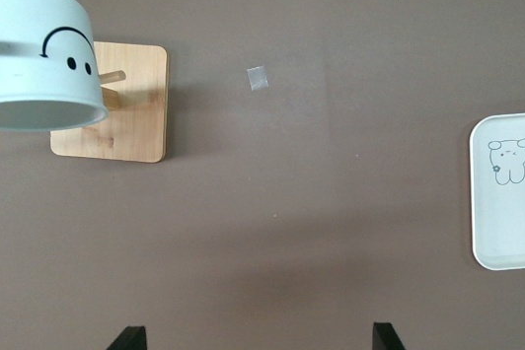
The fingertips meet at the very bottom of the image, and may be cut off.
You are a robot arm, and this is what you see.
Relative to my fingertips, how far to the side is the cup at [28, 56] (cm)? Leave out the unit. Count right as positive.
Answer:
-16.1
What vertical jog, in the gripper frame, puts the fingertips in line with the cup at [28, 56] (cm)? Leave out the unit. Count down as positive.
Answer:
-14.2
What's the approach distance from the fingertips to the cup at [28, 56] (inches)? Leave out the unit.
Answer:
3.9
